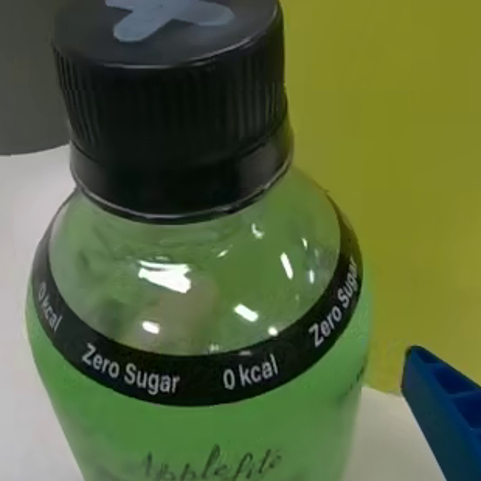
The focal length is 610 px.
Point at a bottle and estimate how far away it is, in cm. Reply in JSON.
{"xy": [204, 339], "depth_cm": 8.5}
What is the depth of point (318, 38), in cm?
15.7
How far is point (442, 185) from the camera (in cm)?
16.7
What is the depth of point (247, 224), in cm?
8.6
